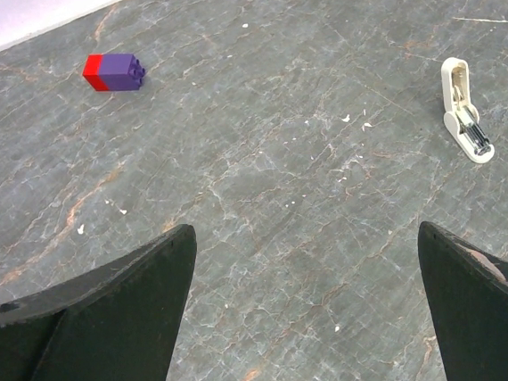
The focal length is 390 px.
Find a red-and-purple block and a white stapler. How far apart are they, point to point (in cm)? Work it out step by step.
Red-and-purple block: pixel (113, 71), depth ≈ 45.7 cm
White stapler: pixel (464, 111), depth ≈ 41.2 cm
Difference in the image plane ≈ 40.4 cm
Depth difference = 45.7 − 41.2 = 4.5 cm
Distance = √(difference in the image plane² + depth difference²) = √(40.4² + 4.5²) = 40.6 cm
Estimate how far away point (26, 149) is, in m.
0.46
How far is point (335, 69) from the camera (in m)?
0.47
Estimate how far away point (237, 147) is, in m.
0.44
